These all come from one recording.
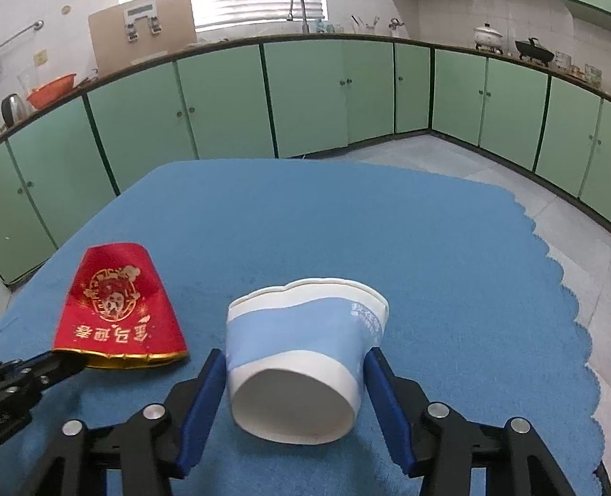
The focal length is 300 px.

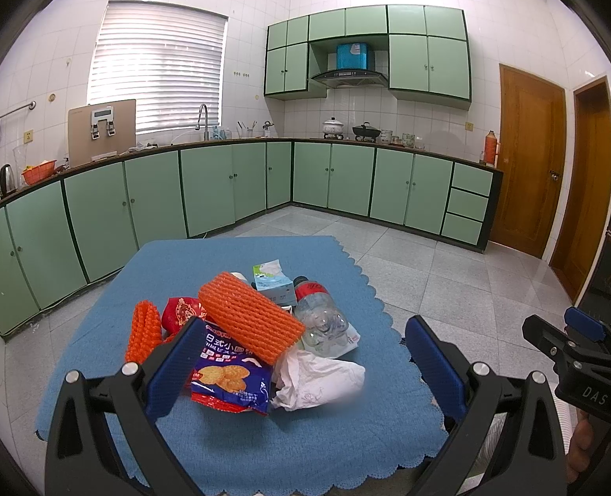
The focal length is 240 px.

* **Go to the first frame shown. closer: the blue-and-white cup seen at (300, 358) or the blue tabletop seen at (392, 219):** blue-and-white cup
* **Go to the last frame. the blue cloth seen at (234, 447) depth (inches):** 7
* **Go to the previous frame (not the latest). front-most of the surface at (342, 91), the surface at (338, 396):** surface at (338, 396)
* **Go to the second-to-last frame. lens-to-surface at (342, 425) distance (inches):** 4
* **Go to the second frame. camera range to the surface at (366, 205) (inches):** 91
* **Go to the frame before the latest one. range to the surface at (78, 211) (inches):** 45
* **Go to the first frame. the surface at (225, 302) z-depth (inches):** 8
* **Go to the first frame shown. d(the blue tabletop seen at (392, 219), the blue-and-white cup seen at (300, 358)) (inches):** 8
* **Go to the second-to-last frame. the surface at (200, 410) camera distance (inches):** 3
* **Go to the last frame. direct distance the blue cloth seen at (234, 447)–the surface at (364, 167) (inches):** 91
